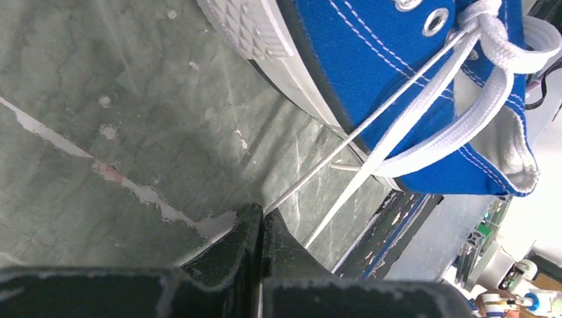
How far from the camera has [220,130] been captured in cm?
11.7

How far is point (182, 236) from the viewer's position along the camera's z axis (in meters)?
0.127

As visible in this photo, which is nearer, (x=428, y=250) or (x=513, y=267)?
(x=428, y=250)

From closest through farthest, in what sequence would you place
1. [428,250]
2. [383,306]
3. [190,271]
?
1. [383,306]
2. [190,271]
3. [428,250]

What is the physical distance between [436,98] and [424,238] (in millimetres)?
317

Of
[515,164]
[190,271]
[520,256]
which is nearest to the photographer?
[190,271]

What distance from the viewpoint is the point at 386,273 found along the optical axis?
1.108 ft

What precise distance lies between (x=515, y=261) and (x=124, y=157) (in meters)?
1.067

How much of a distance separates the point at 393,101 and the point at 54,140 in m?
0.102

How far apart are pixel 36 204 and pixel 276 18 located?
77mm

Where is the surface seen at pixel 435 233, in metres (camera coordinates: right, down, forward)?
(0.201, 0.097, 0.431)

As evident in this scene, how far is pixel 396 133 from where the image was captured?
0.123m

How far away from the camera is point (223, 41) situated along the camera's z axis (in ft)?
0.335

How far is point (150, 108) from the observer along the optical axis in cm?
9.6

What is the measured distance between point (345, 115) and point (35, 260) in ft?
0.332

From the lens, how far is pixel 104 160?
9.3 cm

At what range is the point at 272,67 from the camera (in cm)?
9.6

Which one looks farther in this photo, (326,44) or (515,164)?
(515,164)

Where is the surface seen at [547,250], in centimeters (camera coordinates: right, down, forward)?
(163.0, 56.2, 202.3)

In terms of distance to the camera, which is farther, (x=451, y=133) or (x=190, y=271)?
(x=451, y=133)

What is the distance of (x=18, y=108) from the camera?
2.93 inches

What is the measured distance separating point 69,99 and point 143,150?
0.082 feet

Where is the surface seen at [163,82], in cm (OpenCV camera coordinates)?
(-3.3, -2.2, 9.5)
